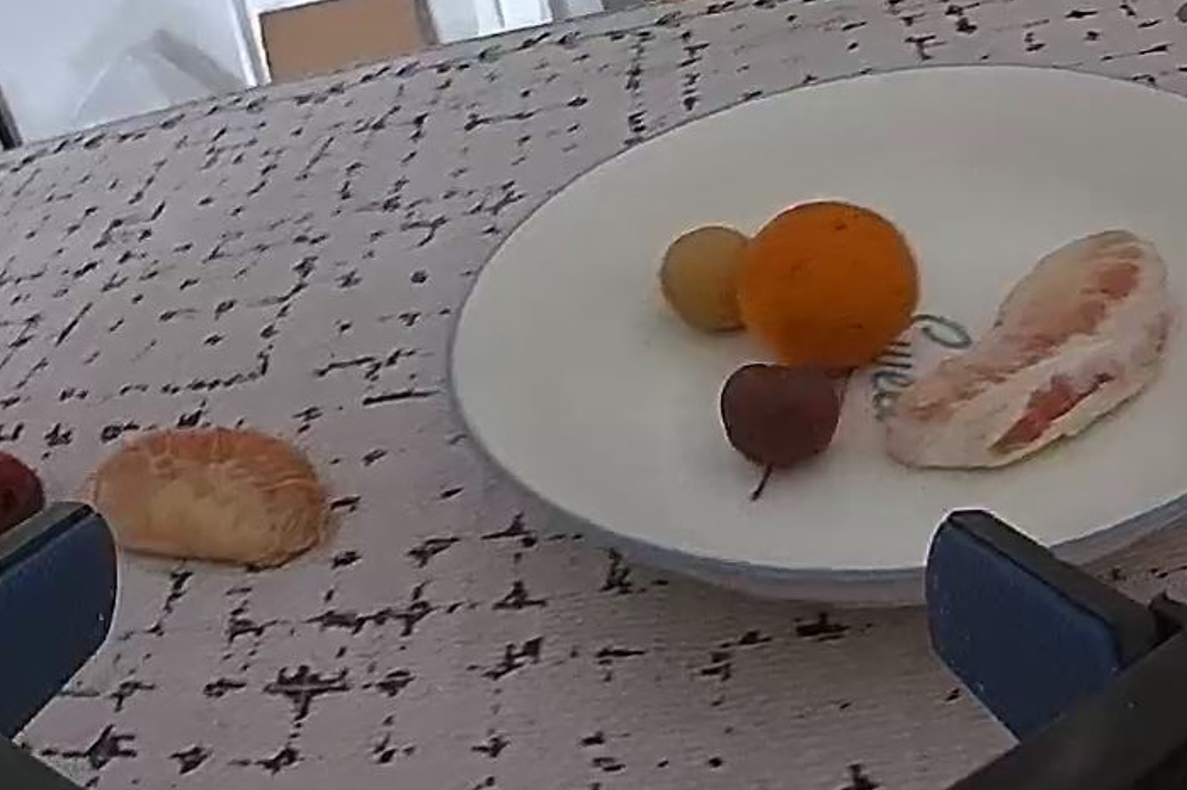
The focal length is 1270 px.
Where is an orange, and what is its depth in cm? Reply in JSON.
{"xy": [832, 282], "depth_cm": 28.5}
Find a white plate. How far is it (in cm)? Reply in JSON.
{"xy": [577, 376], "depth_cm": 30.5}
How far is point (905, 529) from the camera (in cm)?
24.7
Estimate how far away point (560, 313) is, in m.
0.320
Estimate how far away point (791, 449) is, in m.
0.270
